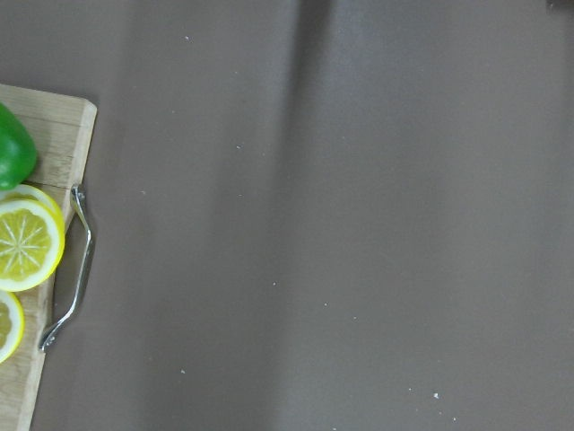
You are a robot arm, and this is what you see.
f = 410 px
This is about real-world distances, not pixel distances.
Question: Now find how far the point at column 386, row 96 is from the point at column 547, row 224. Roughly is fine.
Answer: Close to 148 millimetres.

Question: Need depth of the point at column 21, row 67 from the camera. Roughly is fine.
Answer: Around 310 millimetres.

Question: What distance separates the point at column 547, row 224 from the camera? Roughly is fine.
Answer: Roughly 297 millimetres from the viewpoint.

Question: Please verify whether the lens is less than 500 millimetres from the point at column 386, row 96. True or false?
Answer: true

